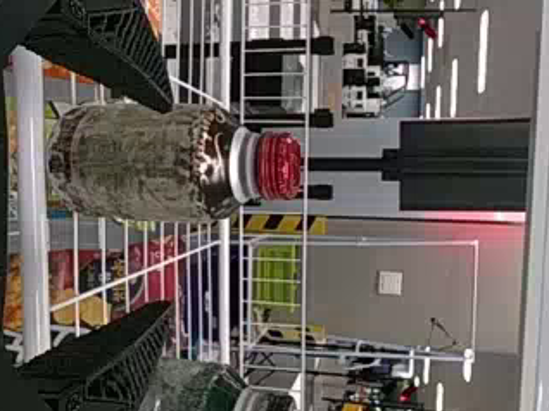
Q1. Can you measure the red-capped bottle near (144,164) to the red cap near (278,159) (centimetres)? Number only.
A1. 6.7

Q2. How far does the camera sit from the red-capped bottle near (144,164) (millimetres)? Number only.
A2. 185

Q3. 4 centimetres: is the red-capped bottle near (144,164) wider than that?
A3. Yes.

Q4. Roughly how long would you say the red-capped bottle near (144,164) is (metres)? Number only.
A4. 0.134

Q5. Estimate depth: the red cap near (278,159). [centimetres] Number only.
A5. 19.6

